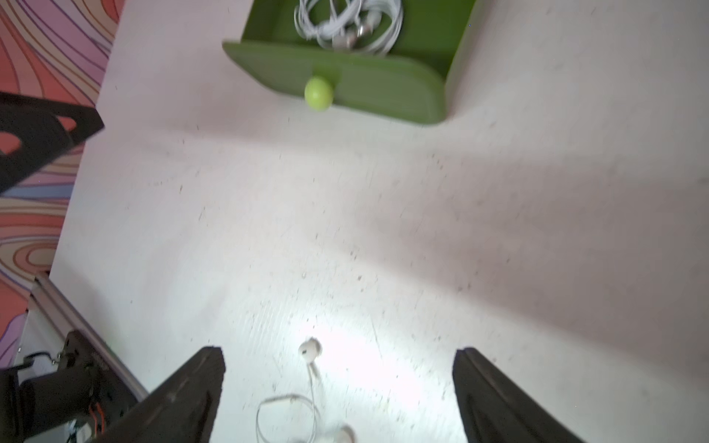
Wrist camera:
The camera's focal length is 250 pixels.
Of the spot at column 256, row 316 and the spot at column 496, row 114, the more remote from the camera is the spot at column 256, row 316.
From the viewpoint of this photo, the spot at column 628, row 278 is 14.3 cm away.
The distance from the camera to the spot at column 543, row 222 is 16.3 cm.
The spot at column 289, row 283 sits 24.1 cm from the camera.
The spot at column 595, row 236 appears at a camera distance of 15.1 cm.
